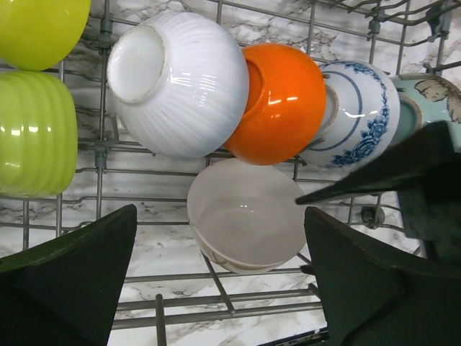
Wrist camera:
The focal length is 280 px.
Prompt: How far sideways must you move the gripper to be aligned with the lime-yellow glossy bowl at (37,109)? Spell it out.
Response: Left by thirteen centimetres

Prompt: How far to the side of the end effector does the white ribbed bowl at (178,79) lie? Spell it out.
Response: Left by three centimetres

Prompt: How much space is there between your fingertips and the orange glossy bowl at (281,122)? Spell it out.
Response: Eleven centimetres

Prompt: find the forward offset of the lime-yellow glossy bowl at (37,109) from the fingertips along the approach axis
Spell it out.
Response: Eight centimetres

